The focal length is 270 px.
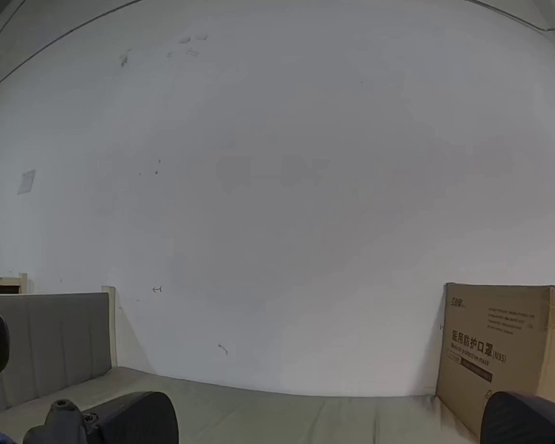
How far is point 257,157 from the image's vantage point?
3.942ft

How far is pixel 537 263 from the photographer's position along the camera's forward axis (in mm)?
892

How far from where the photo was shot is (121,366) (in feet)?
3.608

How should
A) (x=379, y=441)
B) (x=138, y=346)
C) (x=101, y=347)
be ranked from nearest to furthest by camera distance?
(x=379, y=441) < (x=101, y=347) < (x=138, y=346)

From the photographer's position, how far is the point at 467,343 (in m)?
0.707

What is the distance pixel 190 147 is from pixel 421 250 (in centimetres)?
114.9

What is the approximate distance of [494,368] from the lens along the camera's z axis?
52.0 cm

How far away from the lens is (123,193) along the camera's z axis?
128.7 cm

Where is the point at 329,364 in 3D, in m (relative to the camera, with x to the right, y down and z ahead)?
(0.197, 0.568, 0.970)

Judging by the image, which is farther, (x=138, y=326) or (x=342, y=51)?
(x=342, y=51)

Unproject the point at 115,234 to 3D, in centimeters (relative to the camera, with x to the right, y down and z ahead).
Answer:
(-82.5, 3.3, 124.7)

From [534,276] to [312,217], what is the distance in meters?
1.129

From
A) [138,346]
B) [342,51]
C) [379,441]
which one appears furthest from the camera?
[342,51]

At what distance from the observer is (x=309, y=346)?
999 mm

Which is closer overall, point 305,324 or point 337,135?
point 305,324

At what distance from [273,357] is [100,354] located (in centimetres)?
81.1

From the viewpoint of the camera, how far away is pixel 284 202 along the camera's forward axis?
1.138 m

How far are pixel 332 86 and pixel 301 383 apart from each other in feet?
4.455

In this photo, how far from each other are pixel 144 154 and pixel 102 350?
0.964m

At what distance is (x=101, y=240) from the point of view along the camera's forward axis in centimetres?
125.6

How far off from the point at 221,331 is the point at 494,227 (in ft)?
4.289

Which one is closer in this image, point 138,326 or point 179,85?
point 138,326

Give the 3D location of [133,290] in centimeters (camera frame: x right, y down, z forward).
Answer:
(-69.8, 29.2, 117.1)
